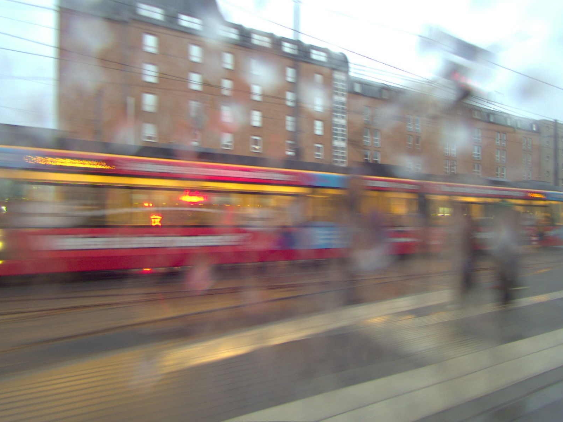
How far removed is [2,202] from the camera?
7415 mm

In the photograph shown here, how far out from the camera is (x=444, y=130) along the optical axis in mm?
4090

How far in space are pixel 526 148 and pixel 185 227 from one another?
72030mm

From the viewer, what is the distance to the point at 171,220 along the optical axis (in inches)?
355

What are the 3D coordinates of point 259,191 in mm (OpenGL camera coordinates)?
(-638, 567, -10263)

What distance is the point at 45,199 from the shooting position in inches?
308

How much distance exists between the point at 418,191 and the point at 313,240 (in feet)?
17.1

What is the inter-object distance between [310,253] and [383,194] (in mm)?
3640

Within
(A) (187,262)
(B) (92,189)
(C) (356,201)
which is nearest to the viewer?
(B) (92,189)

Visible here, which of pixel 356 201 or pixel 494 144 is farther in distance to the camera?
pixel 494 144

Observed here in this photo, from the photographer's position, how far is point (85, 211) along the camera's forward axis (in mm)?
8120

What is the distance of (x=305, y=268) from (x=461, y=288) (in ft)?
18.6

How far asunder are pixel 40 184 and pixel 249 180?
5.03m

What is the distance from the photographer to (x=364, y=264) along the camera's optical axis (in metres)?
12.2

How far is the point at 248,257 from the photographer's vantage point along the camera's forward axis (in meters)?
9.98

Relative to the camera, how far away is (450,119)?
3929 millimetres

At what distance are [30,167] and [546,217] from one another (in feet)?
65.1

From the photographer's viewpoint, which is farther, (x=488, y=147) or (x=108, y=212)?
(x=488, y=147)

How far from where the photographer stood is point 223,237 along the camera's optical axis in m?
9.63

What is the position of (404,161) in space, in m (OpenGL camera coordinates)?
(17.19, 6.67, -48.59)

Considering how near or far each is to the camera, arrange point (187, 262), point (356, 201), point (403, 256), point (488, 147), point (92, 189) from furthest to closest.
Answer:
point (488, 147) > point (403, 256) > point (356, 201) > point (187, 262) > point (92, 189)

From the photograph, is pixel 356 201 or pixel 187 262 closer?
pixel 187 262

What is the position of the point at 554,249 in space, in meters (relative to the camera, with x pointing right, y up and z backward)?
(12.61, -1.70, -15.94)
